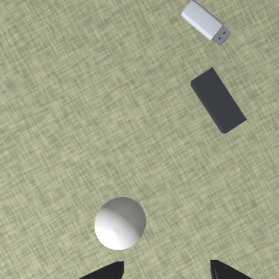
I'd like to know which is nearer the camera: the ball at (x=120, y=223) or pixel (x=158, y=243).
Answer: the ball at (x=120, y=223)
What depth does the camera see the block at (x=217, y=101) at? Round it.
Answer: approx. 19 centimeters
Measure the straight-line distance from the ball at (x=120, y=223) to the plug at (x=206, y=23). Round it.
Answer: approx. 17 centimeters
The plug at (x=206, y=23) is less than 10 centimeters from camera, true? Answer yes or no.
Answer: no
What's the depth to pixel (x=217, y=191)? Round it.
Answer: approx. 21 centimeters
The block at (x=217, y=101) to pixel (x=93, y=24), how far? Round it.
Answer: approx. 13 centimeters
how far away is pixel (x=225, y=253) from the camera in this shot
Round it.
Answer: approx. 22 centimeters
